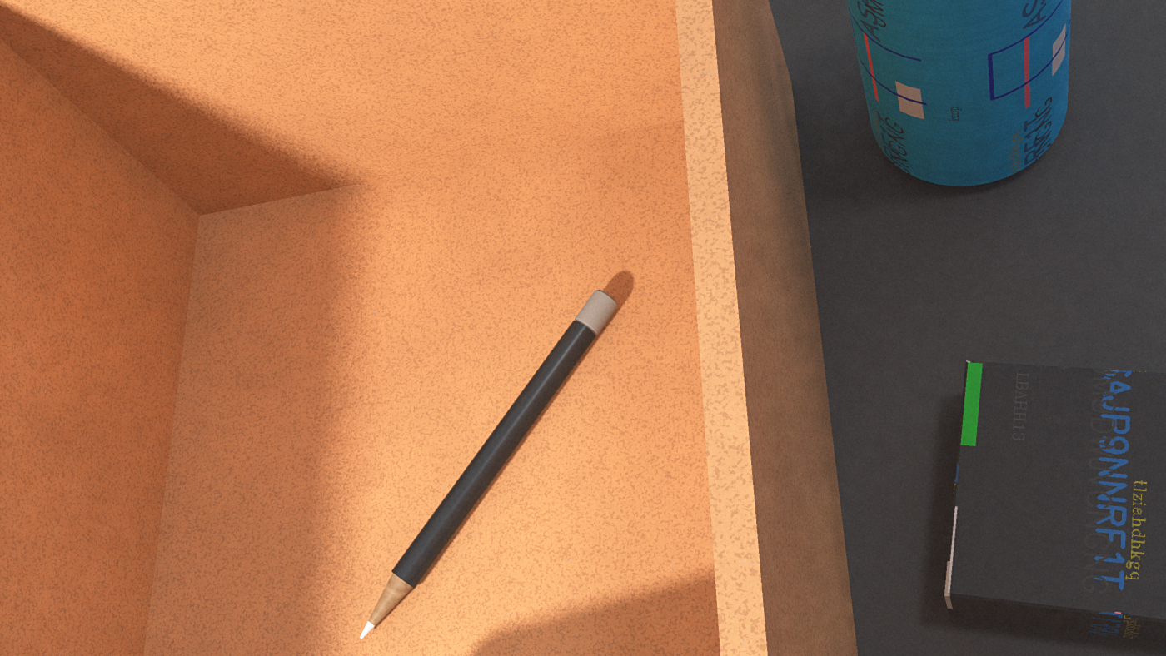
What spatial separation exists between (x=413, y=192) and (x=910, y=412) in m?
0.21

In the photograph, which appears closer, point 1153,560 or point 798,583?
point 798,583

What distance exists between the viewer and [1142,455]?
36.6 centimetres

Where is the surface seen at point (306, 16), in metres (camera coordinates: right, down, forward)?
(-0.093, -0.105, 0.434)

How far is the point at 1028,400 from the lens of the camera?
38.2 centimetres

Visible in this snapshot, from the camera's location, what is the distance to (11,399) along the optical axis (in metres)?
0.42

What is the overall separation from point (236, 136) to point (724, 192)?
0.909ft

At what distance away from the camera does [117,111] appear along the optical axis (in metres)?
0.48

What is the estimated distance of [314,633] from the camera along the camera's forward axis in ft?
1.47

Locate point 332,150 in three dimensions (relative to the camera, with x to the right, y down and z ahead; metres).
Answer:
(-0.098, -0.069, 0.505)

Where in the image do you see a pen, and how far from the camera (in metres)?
(494, 454), 0.445 metres

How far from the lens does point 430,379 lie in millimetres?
477

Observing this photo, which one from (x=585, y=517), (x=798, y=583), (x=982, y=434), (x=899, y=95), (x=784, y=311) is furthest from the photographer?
(x=585, y=517)

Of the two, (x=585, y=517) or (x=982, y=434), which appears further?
(x=585, y=517)

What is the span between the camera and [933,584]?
0.39 m

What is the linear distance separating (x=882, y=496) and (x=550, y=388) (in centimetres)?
11.8

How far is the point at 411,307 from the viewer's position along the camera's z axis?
0.49m

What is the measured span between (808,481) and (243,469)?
0.783ft
